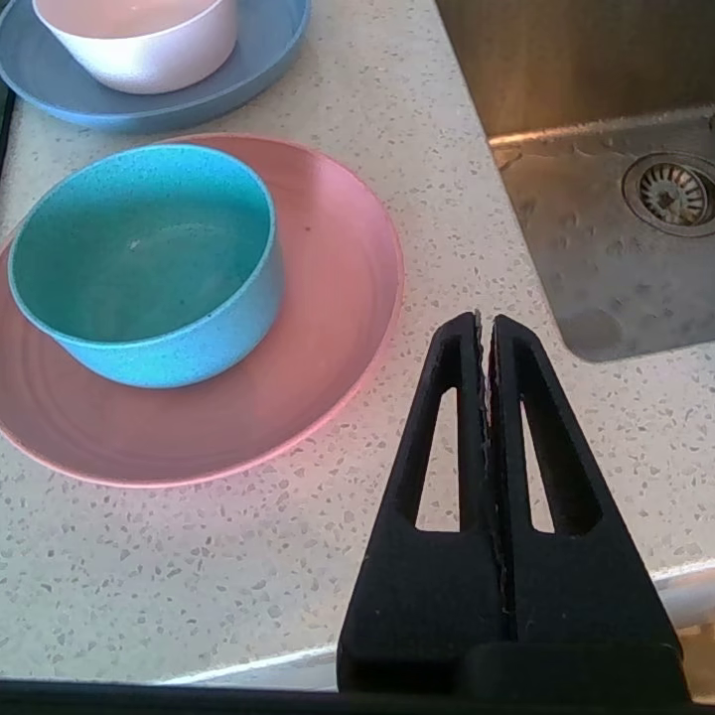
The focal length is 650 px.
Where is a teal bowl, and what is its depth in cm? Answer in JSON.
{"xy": [145, 259], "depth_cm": 33.0}
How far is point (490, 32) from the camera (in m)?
0.598
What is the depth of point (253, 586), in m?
0.262
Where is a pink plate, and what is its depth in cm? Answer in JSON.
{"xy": [334, 328], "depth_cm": 31.8}
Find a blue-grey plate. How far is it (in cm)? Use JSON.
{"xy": [264, 60], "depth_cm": 41.5}
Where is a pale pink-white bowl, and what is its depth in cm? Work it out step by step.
Location: (135, 41)
Opposite edges: (66, 47), (232, 47)
Span in the image = 232 - 66 = 166 px
Actual span ≈ 9.6 cm
Distance = focal length * actual span / span in the image = 650 * 9.6 / 166 = 37.6 cm
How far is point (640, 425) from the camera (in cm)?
29.7
